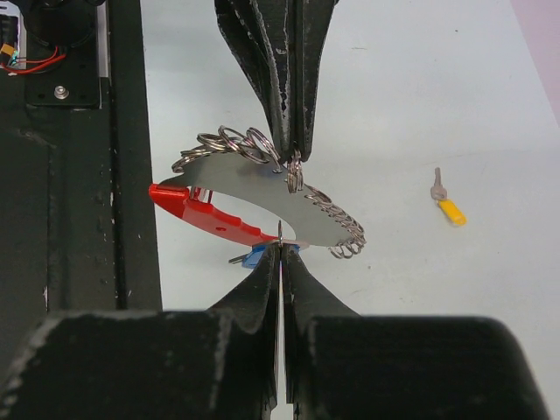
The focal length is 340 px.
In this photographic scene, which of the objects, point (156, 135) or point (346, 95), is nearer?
point (156, 135)

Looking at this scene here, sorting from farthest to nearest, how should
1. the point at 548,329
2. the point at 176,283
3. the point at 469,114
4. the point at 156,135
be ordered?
the point at 469,114
the point at 548,329
the point at 156,135
the point at 176,283

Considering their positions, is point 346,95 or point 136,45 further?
point 346,95

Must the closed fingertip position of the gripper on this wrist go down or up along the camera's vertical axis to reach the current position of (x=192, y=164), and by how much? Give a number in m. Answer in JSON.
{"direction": "up", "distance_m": 0.037}

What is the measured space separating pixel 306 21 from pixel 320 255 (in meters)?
0.320

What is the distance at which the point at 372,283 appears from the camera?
425 mm

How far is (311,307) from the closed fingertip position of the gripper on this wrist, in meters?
0.070

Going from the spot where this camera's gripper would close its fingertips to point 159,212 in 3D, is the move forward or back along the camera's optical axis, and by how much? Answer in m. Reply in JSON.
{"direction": "forward", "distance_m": 0.228}

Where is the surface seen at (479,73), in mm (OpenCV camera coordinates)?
(340, -241, 589)

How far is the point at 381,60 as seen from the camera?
1.742ft

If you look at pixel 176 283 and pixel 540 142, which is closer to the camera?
pixel 176 283

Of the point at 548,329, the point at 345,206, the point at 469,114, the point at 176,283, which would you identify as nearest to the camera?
the point at 176,283

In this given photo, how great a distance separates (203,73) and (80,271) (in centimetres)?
27.5

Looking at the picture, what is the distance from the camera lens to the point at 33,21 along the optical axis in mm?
346

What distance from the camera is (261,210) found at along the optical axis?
40.9 cm

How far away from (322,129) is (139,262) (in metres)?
0.282

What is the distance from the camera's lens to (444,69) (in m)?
0.567

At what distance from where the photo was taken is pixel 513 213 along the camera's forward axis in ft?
1.720

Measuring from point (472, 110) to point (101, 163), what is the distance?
1.822ft

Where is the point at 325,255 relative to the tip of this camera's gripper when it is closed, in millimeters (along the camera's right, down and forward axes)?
(51, 37, 267)

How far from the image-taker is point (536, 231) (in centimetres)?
52.8

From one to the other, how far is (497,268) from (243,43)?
0.490 metres

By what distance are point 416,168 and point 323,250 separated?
7.78 inches

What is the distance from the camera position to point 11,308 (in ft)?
1.022

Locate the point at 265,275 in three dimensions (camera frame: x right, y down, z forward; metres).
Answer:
(-0.006, 0.019, 0.105)

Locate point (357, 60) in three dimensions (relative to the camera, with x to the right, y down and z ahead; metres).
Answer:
(0.112, -0.229, 0.517)

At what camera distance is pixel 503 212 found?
1.705ft
